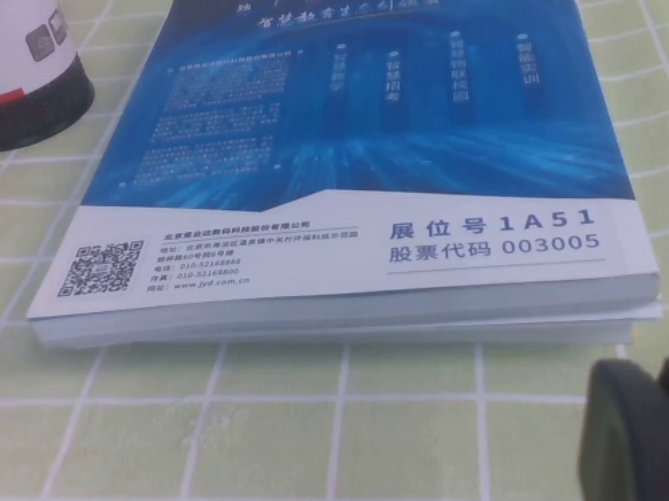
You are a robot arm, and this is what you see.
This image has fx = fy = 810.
(1) So how far away from us is the spot at pixel <287, 158> in this picture? I need it in centimeters.
Solution: 32.0 cm
(2) Tell me the distance from the viewpoint to the spot at pixel <184, 452>. I need it in centimeters.
Solution: 26.3 cm
(3) Range to the spot at pixel <563, 115>? I need it in centimeters.
Solution: 30.5 cm
(4) For this image, determine the depth of the spot at pixel <306, 63>. I need it in centimeters.
Solution: 37.6 cm
(5) Compute the depth of the spot at pixel <632, 154> in camera coordinates. I need it in centimeters.
Solution: 33.8 cm
(6) Depth to the spot at pixel <93, 192>, please. I need it in centimeters.
Solution: 33.1 cm
(7) Estimate how far from the lens the spot at pixel <565, 371> is. I need it in centimeters.
Solution: 26.1 cm
